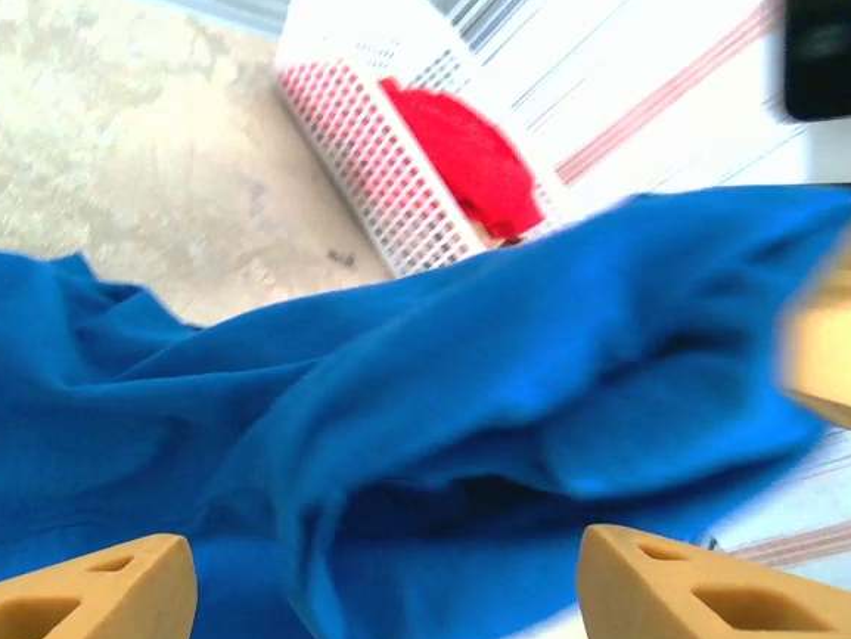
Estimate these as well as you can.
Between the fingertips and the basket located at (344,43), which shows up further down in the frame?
the fingertips
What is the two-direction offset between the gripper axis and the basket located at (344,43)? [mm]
29 millimeters left, then 88 millimeters up
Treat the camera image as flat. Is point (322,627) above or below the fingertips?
below
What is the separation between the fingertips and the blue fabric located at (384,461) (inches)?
roughly 1.2 inches
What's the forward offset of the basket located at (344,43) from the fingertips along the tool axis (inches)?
roughly 17.2 inches
